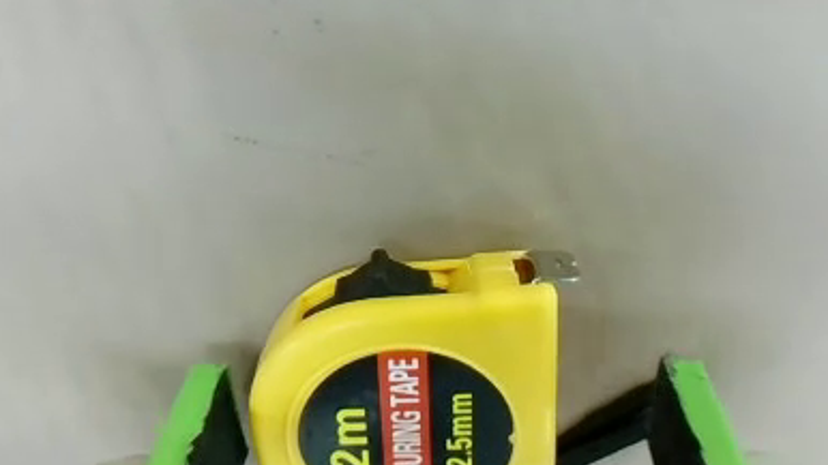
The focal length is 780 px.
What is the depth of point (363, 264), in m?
0.15
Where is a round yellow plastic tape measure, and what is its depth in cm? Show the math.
Pixel: (408, 418)
Opposite edges: (252, 399), (554, 399)
Apparent size = 554 - 252 = 302 px
Real size ~ 5.4 cm
Depth = focal length * real size / apparent size = 780 * 5.4 / 302 = 13.9 cm
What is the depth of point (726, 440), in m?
0.11
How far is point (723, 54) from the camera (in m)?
0.14
